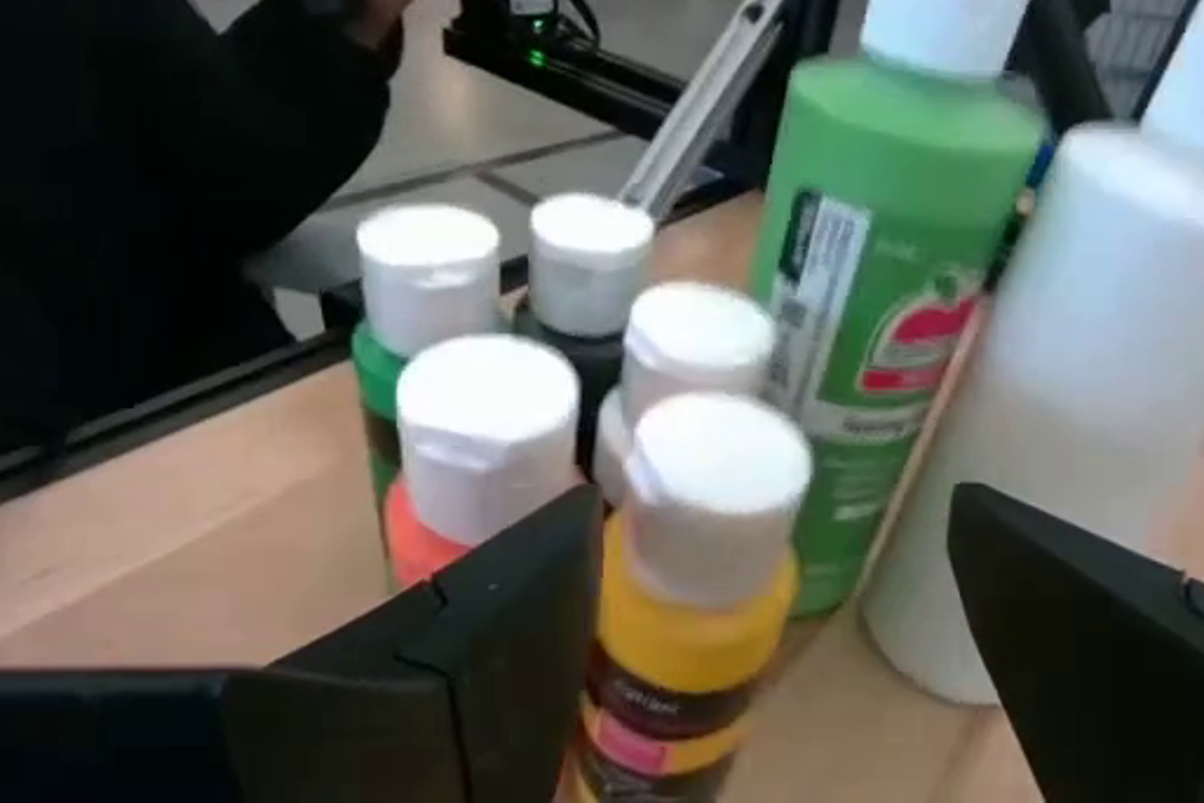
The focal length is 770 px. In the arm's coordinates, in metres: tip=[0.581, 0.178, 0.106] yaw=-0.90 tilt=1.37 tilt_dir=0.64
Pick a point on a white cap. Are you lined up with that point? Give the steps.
White cap: at (695, 574)
Where the gripper would land, going straight down: (774, 514)
Error right in the picture ≈ -0.011 m
Error up in the picture ≈ -0.006 m
Picture right, in the arm's axes = (cos(yaw), sin(yaw)) = (cos(-0.90), sin(-0.90)) = (0.622, -0.783)
Picture up, in the arm's axes = (-sin(yaw), cos(yaw)) = (0.783, 0.622)
Move = error right · picture right + error up · picture up = -0.011 · (0.622, -0.783) + (-0.006) · (0.783, 0.622) = (-0.012, 0.005) m
New position = tip + move = (0.581, 0.178) + (-0.012, 0.005) = (0.569, 0.183) m
Distance to move = √((-0.012)² + 0.005²) = 0.013 m
Lined up (within 0.02 m)? 0.013 < 0.02, so yes
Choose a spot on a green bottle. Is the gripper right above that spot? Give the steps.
Green bottle: at (900, 287)
Where the gripper would land, going straight down: (774, 514)
Error right in the picture ≈ 0.024 m
Error up in the picture ≈ 0.049 m
Picture right, in the arm's axes = (cos(yaw), sin(yaw)) = (cos(-0.90), sin(-0.90)) = (0.622, -0.783)
Picture up, in the arm's axes = (-sin(yaw), cos(yaw)) = (0.783, 0.622)
Move = error right · picture right + error up · picture up = 0.024 · (0.622, -0.783) + 0.049 · (0.783, 0.622) = (0.053, 0.012) m
New position = tip + move = (0.581, 0.178) + (0.053, 0.012) = (0.634, 0.190) m
Distance to move = √(0.053² + 0.012²) = 0.054 m
Lined up (within 0.02 m)? 0.054 ≥ 0.02, so no
